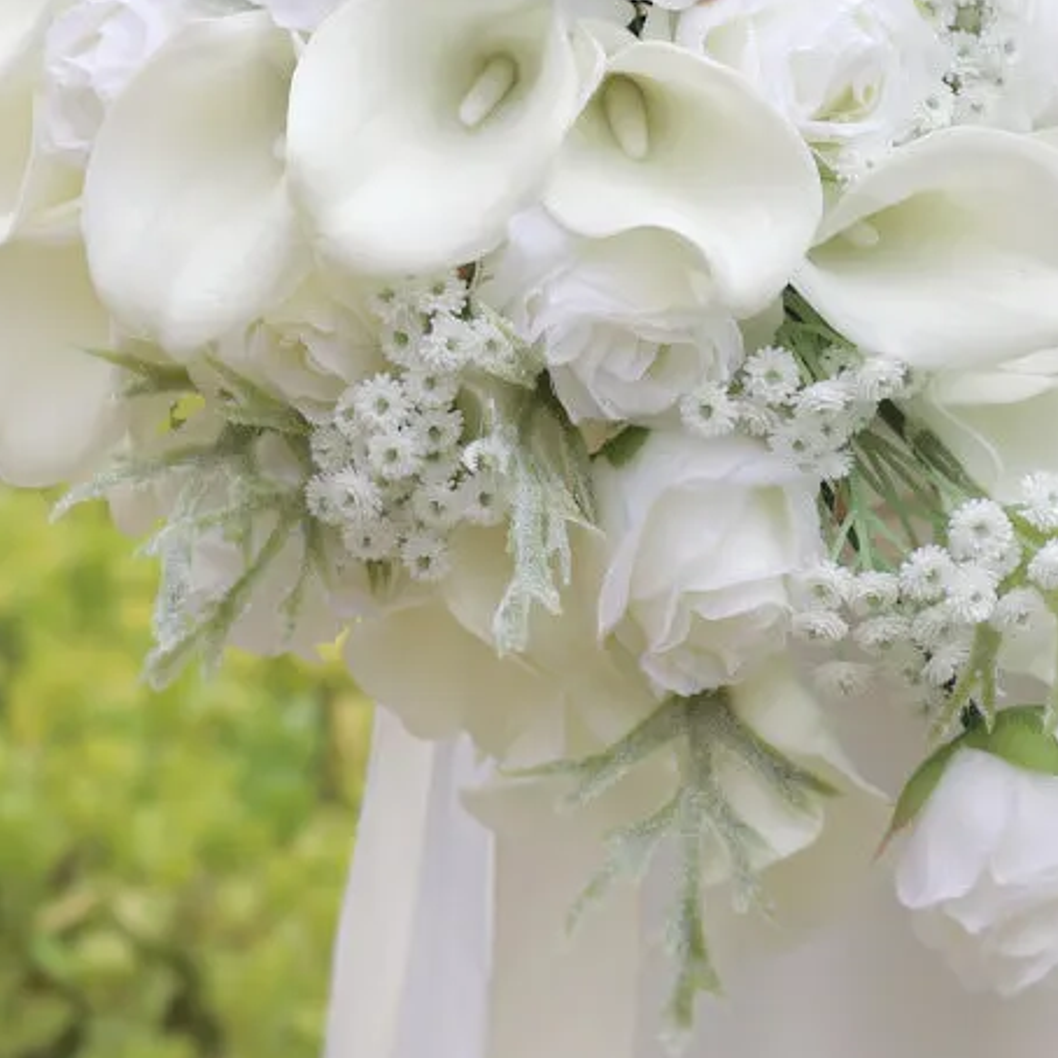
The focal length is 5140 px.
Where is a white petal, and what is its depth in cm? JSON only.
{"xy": [196, 185], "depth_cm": 97.2}
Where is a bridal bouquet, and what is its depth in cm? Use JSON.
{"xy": [590, 124], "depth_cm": 97.1}
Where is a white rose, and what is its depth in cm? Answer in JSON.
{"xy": [1035, 863], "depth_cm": 98.4}
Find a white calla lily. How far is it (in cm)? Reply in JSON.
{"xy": [968, 255], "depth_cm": 98.1}
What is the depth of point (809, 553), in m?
0.973
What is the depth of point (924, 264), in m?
0.984
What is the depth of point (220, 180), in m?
0.973
